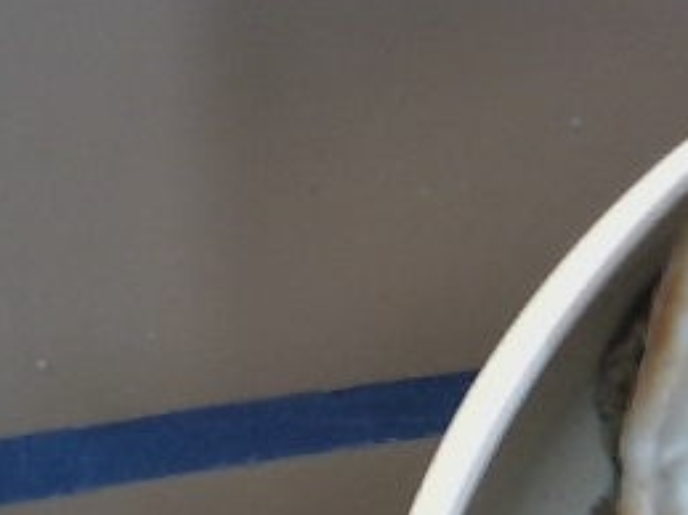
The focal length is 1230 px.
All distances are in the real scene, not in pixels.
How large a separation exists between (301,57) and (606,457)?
0.078m

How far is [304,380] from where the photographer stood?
0.186 meters

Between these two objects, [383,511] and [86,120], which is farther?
[383,511]

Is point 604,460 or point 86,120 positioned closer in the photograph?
point 86,120

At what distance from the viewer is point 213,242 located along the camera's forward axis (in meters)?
0.179

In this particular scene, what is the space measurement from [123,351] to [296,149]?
0.039m

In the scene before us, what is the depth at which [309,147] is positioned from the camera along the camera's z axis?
18.2 centimetres

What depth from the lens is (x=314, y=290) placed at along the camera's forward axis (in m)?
0.185

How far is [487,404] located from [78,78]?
73mm

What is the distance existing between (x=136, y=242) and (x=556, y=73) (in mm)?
69

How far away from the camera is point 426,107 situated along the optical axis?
0.187 metres

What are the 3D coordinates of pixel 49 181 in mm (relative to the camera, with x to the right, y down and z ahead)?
(-41, -11, 171)

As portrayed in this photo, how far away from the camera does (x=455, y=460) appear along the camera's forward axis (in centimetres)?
17.5

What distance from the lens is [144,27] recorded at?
17.3 centimetres

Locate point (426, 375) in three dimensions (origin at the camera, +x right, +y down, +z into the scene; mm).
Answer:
(13, 18, 192)

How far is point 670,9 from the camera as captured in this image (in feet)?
0.650

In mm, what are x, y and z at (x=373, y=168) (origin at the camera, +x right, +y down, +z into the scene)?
(4, -13, 186)

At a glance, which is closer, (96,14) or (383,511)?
(96,14)

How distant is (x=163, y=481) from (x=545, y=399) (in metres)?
0.060

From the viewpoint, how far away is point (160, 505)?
0.181 m

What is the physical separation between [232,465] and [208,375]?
1.5 cm
